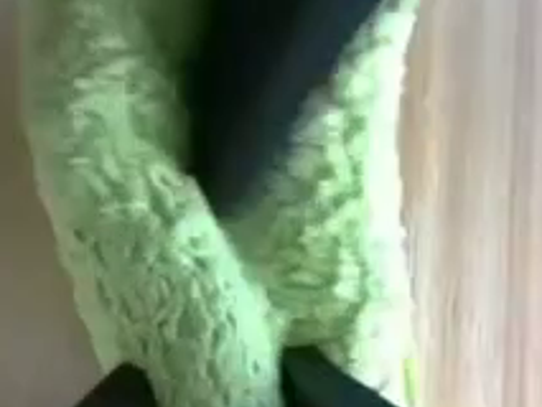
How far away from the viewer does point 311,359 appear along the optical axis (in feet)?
0.336

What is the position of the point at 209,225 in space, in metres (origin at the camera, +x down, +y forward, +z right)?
(0.003, 0.104, -0.008)

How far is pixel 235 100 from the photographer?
9.9cm

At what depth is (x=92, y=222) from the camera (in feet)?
0.326

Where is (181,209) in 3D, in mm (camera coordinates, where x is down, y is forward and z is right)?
(1, 102, -11)

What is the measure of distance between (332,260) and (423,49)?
0.050 metres

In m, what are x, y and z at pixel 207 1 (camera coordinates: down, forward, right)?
(-0.026, 0.107, -0.009)

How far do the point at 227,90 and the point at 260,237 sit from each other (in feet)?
0.065

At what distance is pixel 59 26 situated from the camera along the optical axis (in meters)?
0.105

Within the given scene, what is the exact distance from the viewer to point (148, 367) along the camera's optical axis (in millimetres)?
99

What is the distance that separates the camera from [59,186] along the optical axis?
0.328 ft

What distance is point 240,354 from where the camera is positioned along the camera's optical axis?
100 mm

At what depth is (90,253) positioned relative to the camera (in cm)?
10.0

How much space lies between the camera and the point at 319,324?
111mm

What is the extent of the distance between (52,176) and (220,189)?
0.069 ft

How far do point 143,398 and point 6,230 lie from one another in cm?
3.8

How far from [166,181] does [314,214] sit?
0.020 m
